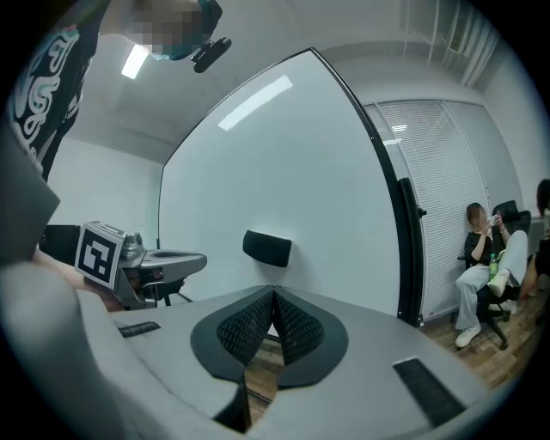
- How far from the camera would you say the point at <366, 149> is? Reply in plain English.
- I'd say 19.0 cm.
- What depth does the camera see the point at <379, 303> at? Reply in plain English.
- About 16.1 cm from the camera.
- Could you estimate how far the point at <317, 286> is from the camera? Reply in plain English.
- 22.0 cm.
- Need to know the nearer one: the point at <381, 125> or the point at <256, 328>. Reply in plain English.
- The point at <256, 328> is closer.
